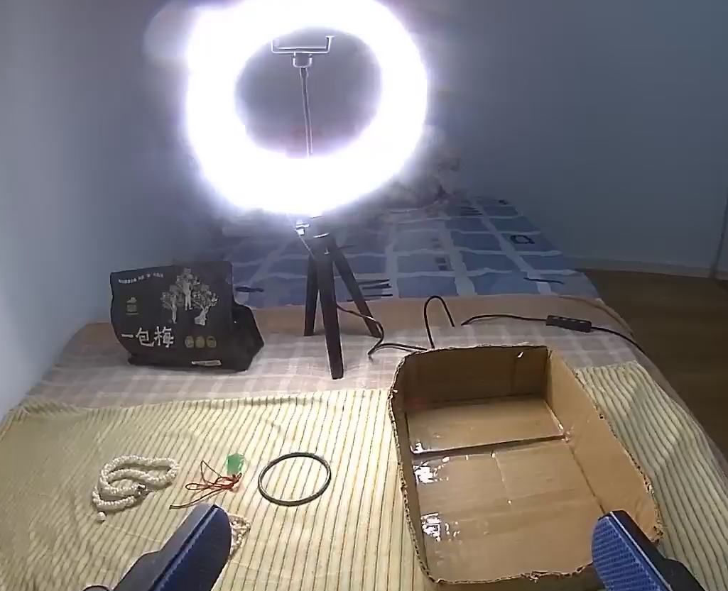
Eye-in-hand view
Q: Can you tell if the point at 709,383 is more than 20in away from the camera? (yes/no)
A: yes
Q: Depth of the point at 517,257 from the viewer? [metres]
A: Its depth is about 0.982m.
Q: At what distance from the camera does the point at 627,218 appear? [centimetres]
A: Around 169.3cm.
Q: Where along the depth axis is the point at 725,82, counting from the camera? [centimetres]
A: The camera is 132.7cm from the point at 725,82.
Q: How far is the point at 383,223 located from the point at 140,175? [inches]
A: Around 27.8in, point to point.
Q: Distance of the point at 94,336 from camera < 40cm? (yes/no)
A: no
